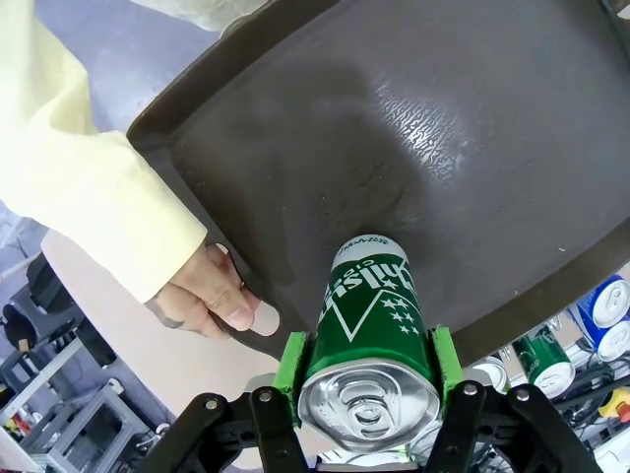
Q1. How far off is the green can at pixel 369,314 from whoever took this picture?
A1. 0.129 m.

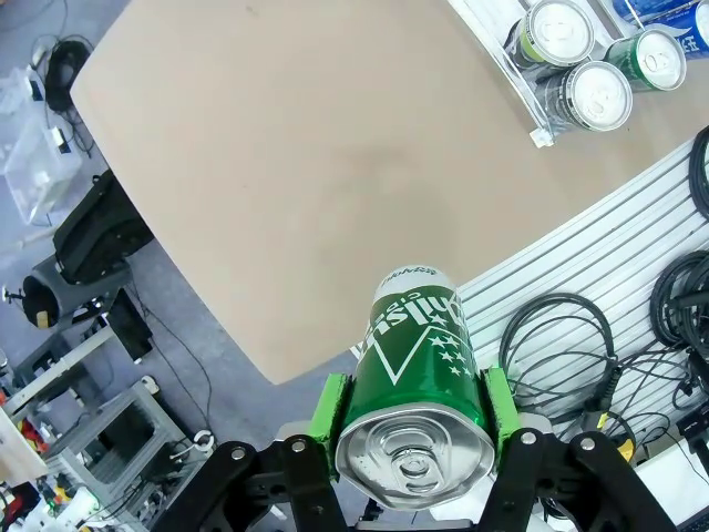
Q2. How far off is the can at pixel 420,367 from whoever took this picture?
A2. 0.122 m.

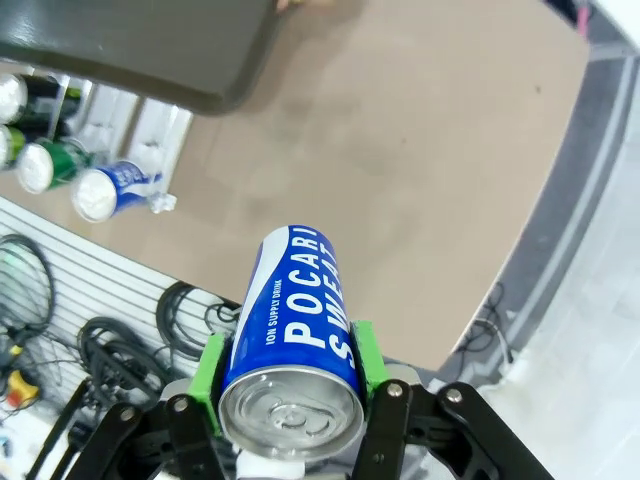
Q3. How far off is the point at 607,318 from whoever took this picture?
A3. 1.103 m.

